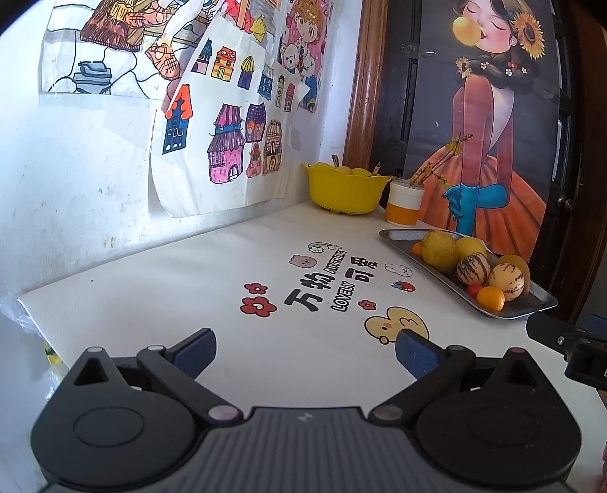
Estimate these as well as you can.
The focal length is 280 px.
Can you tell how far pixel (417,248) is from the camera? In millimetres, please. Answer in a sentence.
The range from the camera to pixel (417,248) is 398 mm.
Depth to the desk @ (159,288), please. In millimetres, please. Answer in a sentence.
The desk @ (159,288) is at a depth of 205 mm.
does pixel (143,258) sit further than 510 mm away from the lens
No.
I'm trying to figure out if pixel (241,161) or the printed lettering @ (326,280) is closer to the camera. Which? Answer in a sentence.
From the camera's viewpoint, the closer of pixel (241,161) and the printed lettering @ (326,280) is the printed lettering @ (326,280).
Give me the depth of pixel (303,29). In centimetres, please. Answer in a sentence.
Seen from the camera, pixel (303,29) lies at a depth of 43.0 cm.
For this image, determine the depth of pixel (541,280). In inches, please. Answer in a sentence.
Pixel (541,280) is at a depth of 32.7 in.
